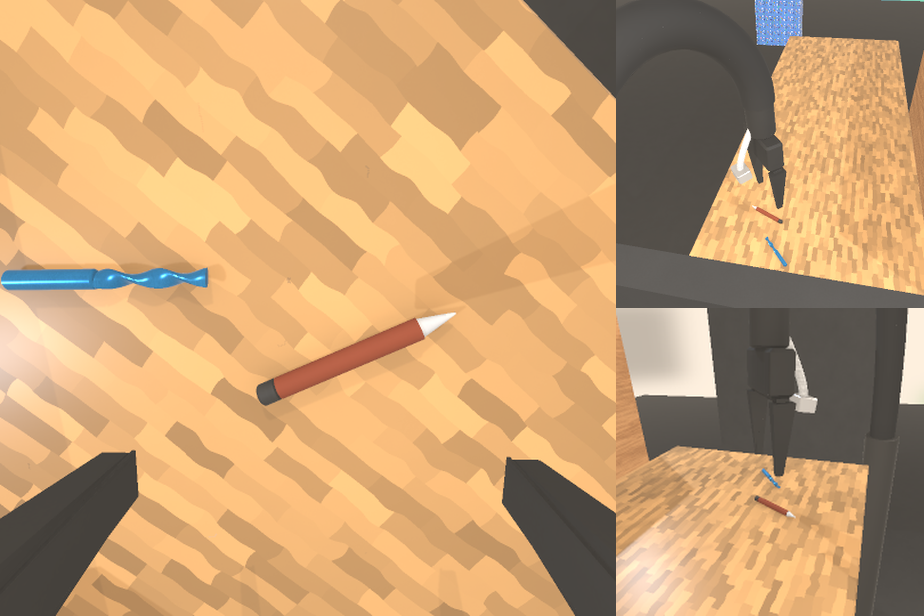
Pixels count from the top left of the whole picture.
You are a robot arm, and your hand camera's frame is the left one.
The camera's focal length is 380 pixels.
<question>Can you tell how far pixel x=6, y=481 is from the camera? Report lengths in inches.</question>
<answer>~7.8 inches</answer>
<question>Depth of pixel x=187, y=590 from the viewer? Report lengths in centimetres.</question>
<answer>~20.7 centimetres</answer>
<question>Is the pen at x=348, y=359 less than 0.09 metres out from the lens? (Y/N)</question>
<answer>N</answer>
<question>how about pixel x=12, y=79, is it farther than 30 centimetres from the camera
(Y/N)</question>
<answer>N</answer>
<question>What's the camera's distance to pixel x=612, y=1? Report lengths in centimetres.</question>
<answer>~76.7 centimetres</answer>
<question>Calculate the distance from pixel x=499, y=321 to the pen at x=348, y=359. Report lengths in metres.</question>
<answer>~0.071 metres</answer>
